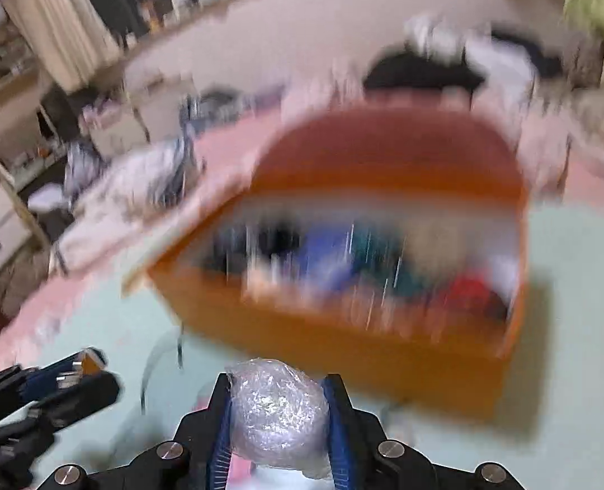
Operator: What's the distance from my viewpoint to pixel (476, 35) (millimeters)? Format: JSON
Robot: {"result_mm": 861}
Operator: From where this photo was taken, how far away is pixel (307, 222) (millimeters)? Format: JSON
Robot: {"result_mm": 276}
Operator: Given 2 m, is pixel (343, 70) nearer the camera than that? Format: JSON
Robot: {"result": true}
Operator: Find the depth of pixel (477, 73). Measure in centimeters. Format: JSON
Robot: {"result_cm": 81.8}
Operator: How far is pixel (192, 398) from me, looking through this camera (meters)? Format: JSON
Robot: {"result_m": 0.194}
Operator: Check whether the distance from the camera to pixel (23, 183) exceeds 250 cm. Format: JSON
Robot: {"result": false}
